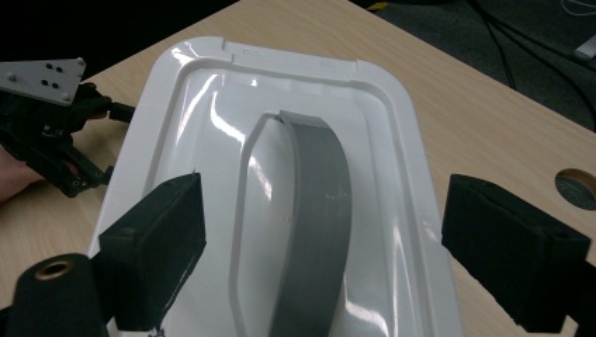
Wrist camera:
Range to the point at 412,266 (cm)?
Around 16.1 cm.
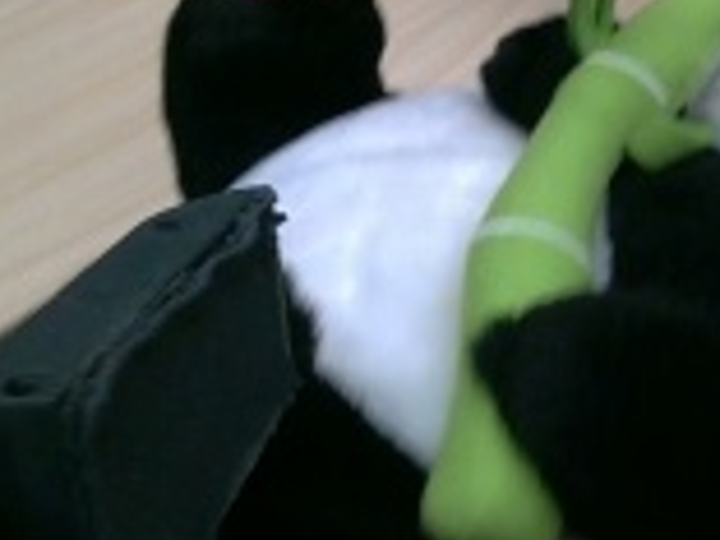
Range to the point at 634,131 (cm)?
Around 16.1 cm.
